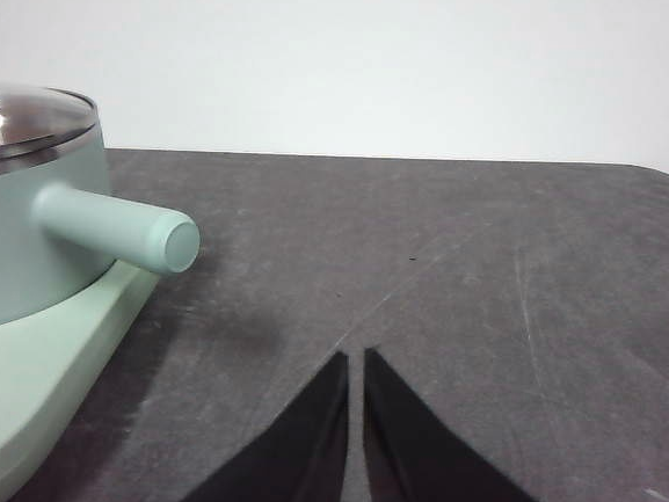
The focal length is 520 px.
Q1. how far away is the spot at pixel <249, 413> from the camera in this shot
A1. 30.6 centimeters.

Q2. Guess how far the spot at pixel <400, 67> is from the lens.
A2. Its depth is about 66.5 centimeters.

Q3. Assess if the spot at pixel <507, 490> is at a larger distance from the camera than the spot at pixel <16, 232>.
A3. No.

